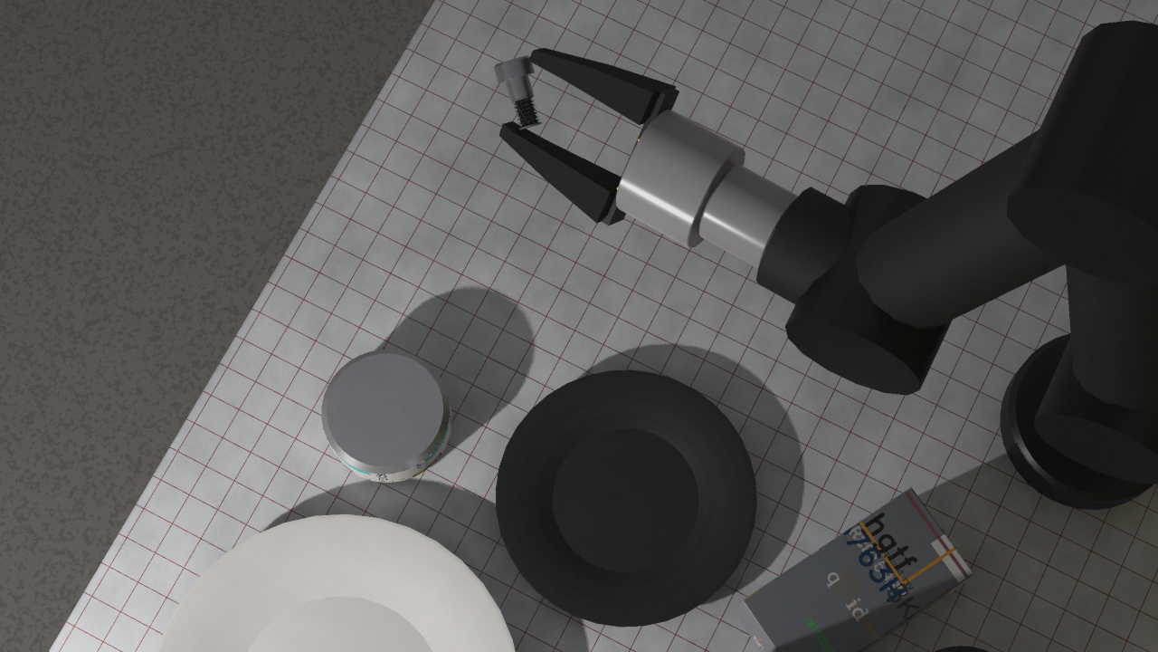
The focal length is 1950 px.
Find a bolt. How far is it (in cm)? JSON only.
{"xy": [519, 88], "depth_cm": 124.8}
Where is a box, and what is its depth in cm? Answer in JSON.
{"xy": [858, 584], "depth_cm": 123.4}
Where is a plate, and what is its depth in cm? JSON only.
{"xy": [626, 498], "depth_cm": 130.4}
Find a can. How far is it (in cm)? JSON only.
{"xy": [386, 416], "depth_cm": 128.8}
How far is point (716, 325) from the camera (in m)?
1.343
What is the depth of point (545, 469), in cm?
130.5
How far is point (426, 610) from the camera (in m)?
1.277
